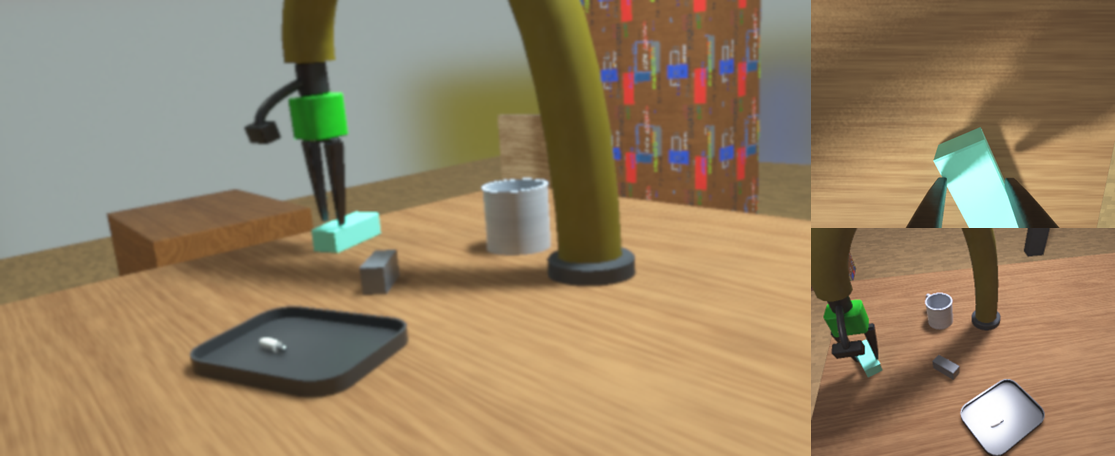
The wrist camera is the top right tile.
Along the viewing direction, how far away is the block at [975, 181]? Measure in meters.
about 0.14 m
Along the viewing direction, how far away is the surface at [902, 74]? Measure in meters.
about 0.15 m
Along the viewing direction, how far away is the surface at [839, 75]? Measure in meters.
about 0.15 m
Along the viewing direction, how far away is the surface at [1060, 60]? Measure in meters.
about 0.15 m
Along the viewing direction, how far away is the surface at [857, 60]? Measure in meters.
about 0.15 m
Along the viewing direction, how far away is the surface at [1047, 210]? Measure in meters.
about 0.18 m
